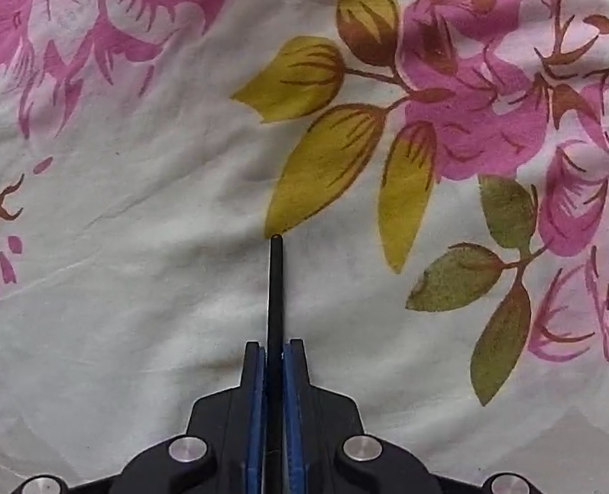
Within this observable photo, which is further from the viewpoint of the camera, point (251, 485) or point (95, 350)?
point (95, 350)

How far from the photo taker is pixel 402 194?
126 mm

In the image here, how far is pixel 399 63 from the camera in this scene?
12.8 centimetres

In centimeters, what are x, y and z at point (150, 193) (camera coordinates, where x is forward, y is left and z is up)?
(13.6, 4.6, 1.6)

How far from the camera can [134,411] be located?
5.22 inches

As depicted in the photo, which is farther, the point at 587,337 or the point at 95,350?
the point at 95,350

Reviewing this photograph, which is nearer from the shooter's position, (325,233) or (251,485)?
(251,485)

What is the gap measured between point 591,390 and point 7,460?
0.200 m

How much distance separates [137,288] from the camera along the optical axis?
135 millimetres

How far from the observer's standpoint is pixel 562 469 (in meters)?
0.113

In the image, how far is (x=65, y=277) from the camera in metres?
0.139

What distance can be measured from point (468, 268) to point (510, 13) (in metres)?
0.080

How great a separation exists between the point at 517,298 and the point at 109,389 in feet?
0.406

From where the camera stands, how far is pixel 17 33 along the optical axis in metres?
0.150

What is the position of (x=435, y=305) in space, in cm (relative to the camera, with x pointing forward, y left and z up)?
(12.3, -3.5, -1.6)

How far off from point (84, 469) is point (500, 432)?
132mm

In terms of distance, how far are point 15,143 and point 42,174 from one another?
0.066 feet

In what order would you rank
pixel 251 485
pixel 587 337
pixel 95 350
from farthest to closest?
pixel 95 350, pixel 587 337, pixel 251 485

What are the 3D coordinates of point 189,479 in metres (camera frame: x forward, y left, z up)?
(0.065, 0.017, -0.036)

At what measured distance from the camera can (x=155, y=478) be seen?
0.062 metres

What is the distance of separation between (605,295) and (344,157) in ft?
0.282

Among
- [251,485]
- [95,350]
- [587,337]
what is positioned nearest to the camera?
[251,485]

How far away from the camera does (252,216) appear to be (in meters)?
0.131
